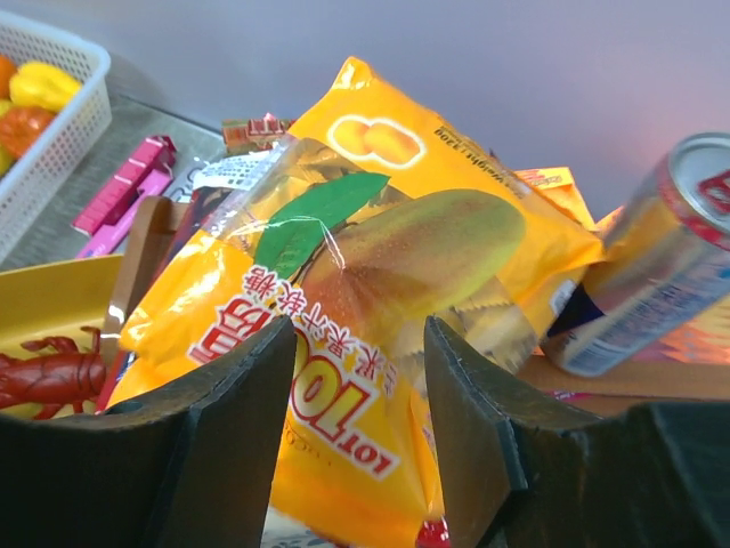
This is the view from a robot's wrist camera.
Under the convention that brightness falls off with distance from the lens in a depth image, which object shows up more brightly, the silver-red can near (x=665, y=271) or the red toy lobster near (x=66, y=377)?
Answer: The silver-red can
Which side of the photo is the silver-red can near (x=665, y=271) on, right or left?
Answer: Right
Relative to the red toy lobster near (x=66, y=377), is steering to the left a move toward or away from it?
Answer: Toward
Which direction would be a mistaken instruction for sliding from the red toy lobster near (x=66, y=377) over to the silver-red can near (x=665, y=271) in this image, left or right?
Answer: Left
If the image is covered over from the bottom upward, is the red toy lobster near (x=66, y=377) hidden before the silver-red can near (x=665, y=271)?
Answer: Yes
